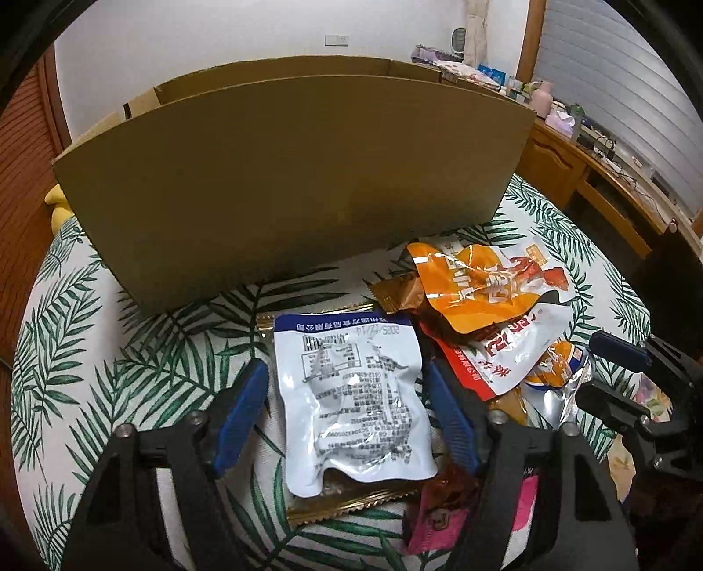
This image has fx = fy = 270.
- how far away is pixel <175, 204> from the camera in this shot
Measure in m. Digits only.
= 0.102
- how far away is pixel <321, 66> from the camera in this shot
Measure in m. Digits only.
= 0.244
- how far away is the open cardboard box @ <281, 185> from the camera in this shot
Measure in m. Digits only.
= 0.122
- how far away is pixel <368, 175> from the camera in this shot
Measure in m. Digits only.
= 0.139
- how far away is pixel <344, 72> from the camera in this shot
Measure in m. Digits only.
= 0.259
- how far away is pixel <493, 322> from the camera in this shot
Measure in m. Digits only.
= 0.125
